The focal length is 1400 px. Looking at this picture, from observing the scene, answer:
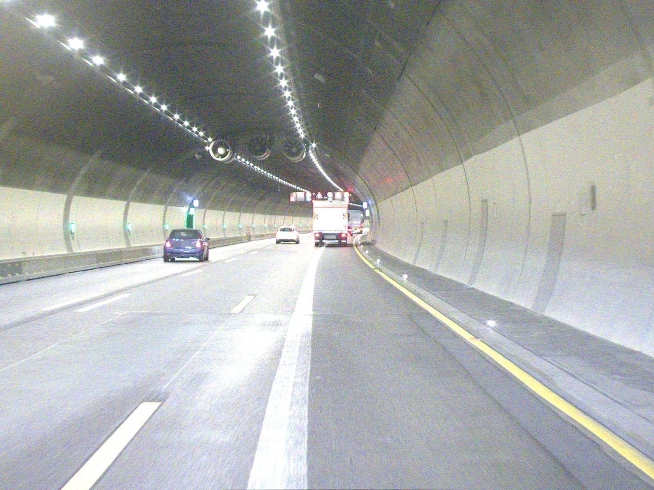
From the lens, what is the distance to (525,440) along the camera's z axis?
10.0 m

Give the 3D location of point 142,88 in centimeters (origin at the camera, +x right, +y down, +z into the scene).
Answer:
(-796, -669, 6042)

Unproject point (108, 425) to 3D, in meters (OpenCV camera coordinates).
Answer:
(-1.64, 1.35, 10.54)

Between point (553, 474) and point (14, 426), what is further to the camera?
point (14, 426)

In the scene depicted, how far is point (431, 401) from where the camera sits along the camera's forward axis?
12.3 metres

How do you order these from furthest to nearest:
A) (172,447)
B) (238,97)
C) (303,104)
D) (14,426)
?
(238,97) > (303,104) > (14,426) > (172,447)

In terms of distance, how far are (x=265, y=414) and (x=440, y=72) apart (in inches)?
824

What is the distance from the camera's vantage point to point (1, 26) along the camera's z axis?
1532 inches

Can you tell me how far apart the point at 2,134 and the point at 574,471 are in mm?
43615

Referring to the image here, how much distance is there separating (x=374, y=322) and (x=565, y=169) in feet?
12.8

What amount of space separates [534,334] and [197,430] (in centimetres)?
889

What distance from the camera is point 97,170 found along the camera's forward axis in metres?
71.9

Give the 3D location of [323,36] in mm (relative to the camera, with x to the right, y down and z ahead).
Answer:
(-119, -6145, 41522)

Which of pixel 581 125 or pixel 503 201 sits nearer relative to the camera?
pixel 581 125

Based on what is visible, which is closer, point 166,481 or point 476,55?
point 166,481

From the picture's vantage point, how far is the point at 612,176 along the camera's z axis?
61.5ft

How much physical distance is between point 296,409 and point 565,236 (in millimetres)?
11683

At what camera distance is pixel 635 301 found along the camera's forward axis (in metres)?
16.5

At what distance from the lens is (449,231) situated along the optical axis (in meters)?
44.2

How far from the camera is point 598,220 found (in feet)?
64.7

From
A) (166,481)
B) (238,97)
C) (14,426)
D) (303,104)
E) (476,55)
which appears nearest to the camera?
(166,481)

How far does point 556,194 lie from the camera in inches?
918

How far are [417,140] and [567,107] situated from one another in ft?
85.8
